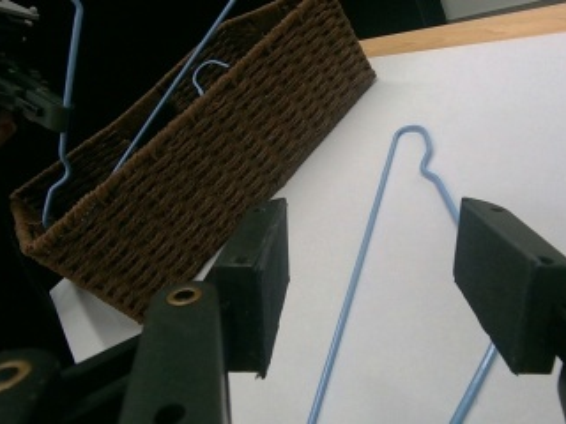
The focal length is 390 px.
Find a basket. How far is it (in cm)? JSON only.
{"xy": [145, 218], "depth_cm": 33.2}
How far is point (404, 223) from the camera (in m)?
0.287
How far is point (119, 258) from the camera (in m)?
0.326
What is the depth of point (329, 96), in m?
0.424
